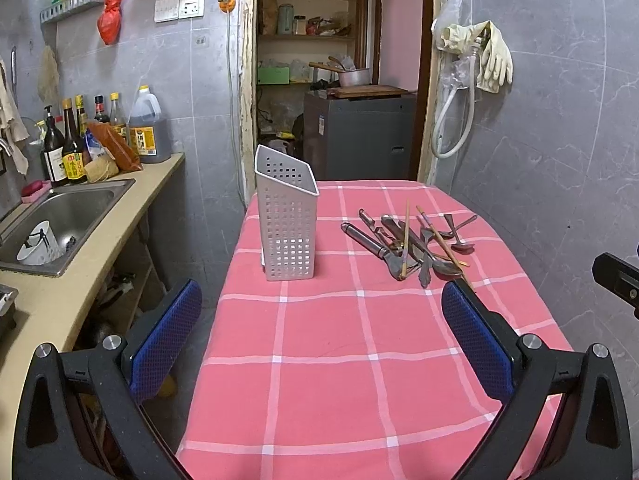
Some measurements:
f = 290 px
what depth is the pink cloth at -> 25.5 centimetres.
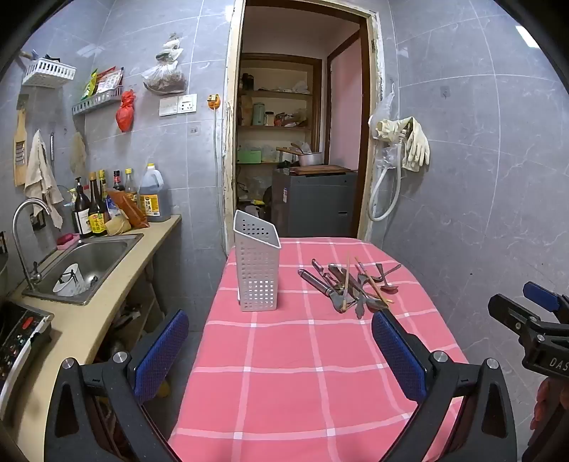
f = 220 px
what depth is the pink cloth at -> 25.9 centimetres.
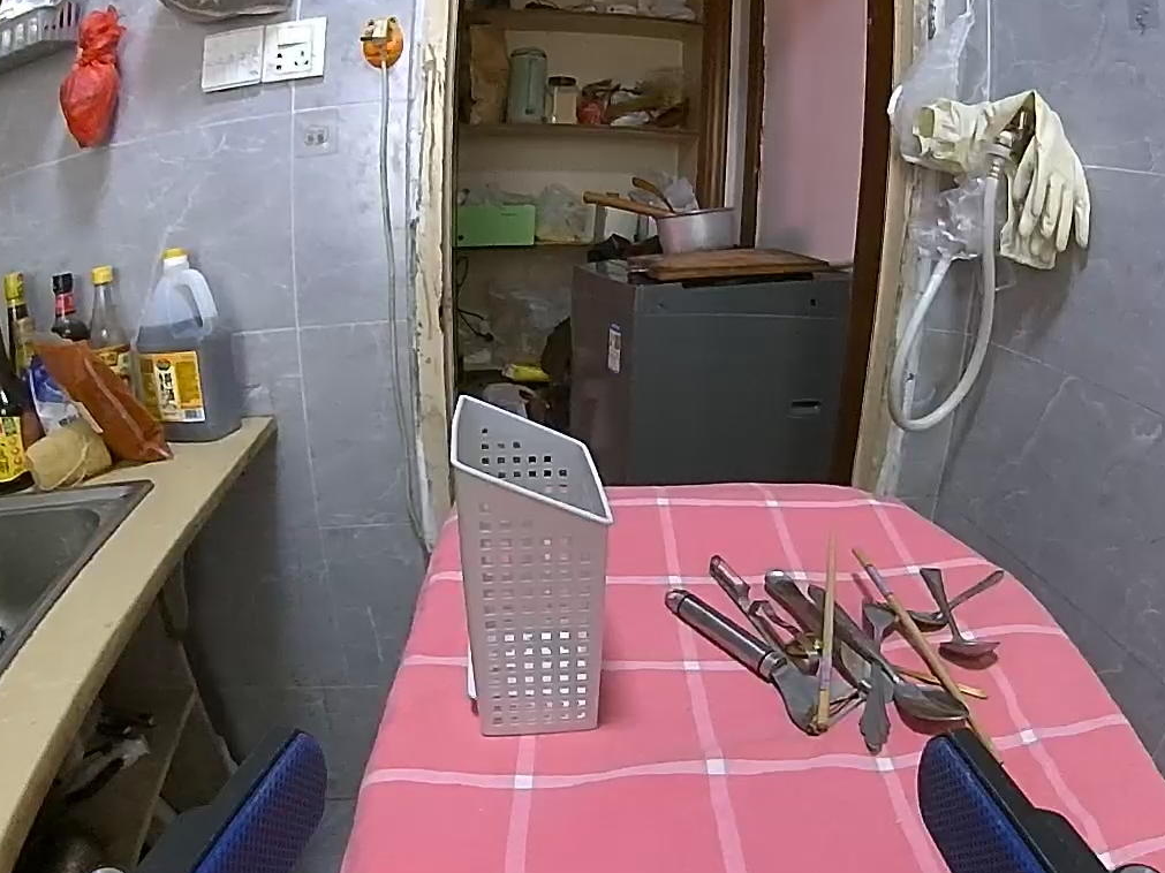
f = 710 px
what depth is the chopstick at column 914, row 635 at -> 46.5 centimetres.
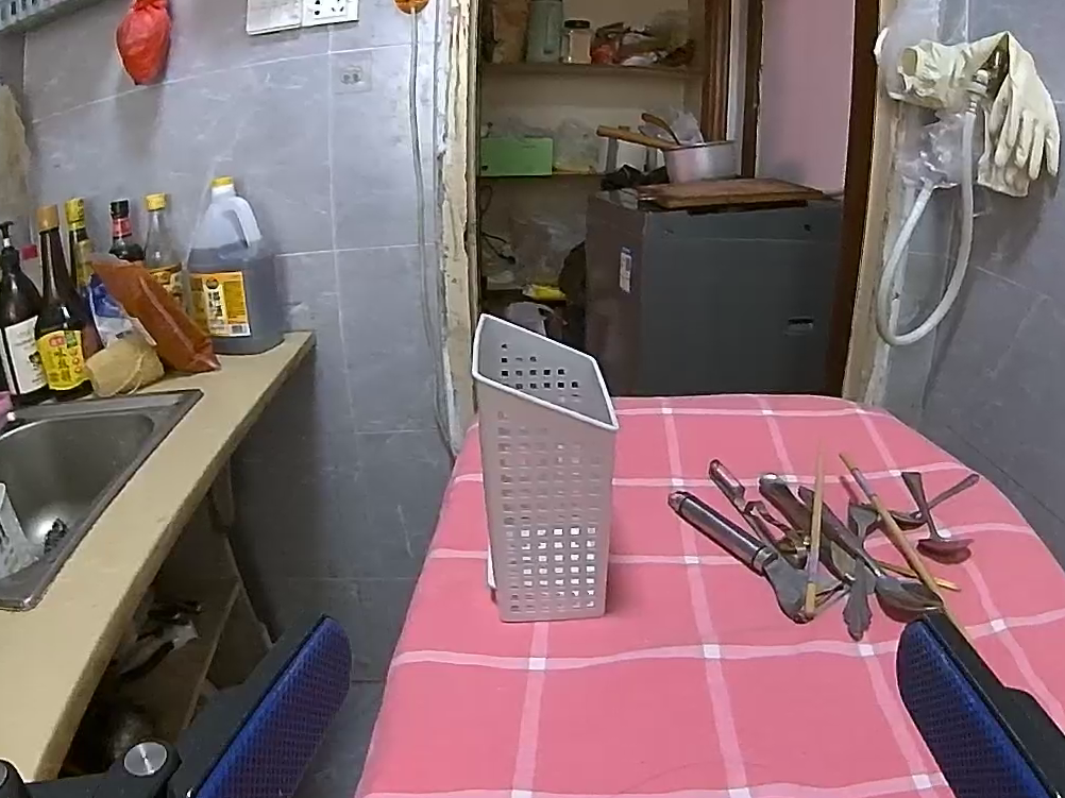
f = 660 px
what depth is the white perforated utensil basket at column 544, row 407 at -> 33.7 centimetres.
